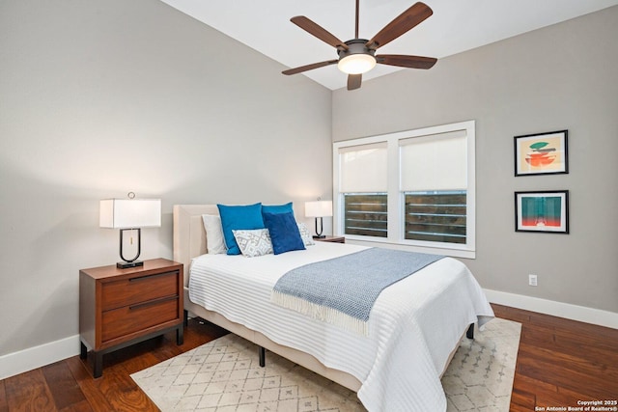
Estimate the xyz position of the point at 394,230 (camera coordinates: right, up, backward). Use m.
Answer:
(1.26, -0.35, -4.37)

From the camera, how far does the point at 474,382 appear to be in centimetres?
196

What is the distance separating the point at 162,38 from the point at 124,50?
1.41 feet

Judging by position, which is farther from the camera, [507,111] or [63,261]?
[507,111]

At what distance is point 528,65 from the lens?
3.29 m

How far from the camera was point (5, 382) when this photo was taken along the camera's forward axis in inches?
77.5

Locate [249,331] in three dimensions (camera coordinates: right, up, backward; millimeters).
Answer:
(-441, -933, -2209)

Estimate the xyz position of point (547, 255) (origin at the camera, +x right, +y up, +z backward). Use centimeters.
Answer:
(257, -53, -321)

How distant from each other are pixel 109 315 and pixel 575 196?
4.33m

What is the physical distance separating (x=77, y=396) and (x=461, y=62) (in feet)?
16.0

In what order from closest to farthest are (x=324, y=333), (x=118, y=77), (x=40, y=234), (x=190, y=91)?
(x=324, y=333) → (x=40, y=234) → (x=118, y=77) → (x=190, y=91)

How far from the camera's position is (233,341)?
8.41ft

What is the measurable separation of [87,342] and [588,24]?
5308 millimetres

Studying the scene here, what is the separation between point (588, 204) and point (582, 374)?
1759 mm

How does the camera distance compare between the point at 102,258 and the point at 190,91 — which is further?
the point at 190,91

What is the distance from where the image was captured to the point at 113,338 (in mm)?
2123

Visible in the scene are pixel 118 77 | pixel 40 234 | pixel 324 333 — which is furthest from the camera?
pixel 118 77

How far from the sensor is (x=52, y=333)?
2244 millimetres

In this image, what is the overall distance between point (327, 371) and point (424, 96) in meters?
3.67

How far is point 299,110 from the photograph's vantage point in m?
4.45

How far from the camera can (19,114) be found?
210 cm

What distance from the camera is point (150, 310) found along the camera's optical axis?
7.61 ft

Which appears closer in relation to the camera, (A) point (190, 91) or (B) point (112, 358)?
(B) point (112, 358)
